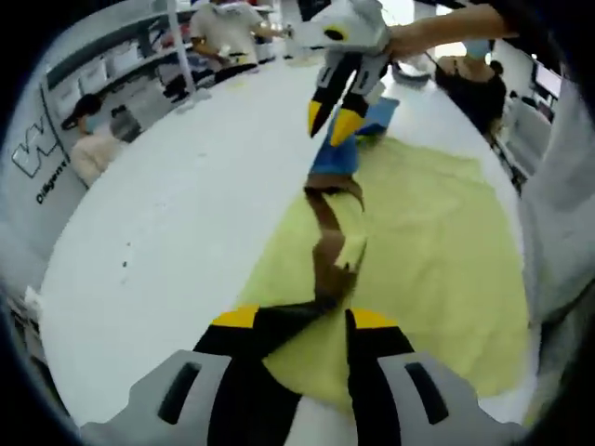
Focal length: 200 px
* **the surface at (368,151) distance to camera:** 27.0 centimeters
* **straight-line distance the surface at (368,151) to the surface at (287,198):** 14.5 centimeters
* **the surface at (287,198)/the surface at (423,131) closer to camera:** the surface at (287,198)
